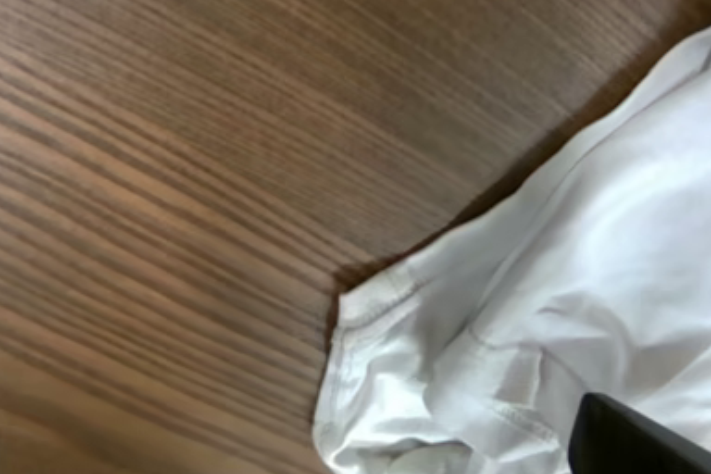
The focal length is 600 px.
Operator: How far must the arm move sideways so the gripper is aligned with the white cloth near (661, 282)?
A) 0.134 metres right
B) 0.134 metres left
Robot: A
